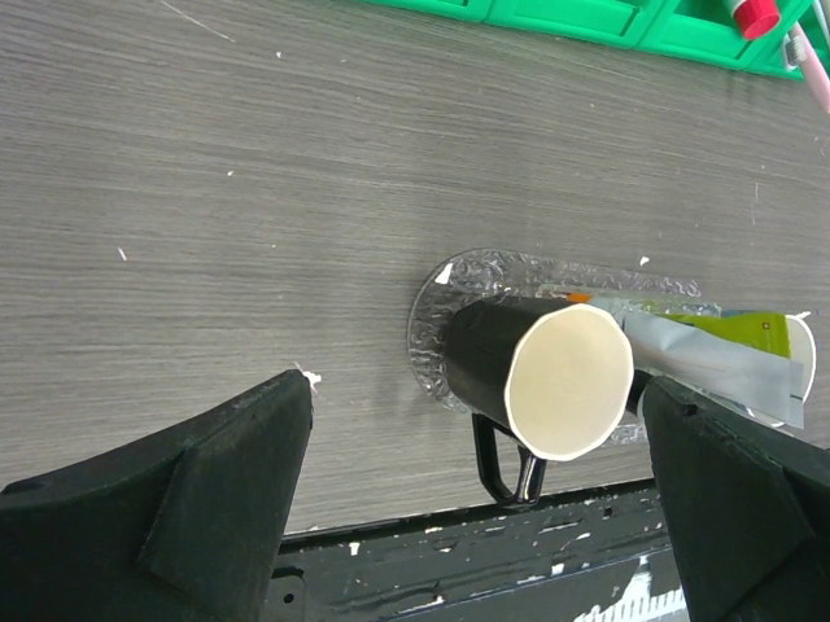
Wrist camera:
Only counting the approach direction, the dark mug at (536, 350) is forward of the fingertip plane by 8.6 cm.
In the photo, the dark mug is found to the right of the gripper.
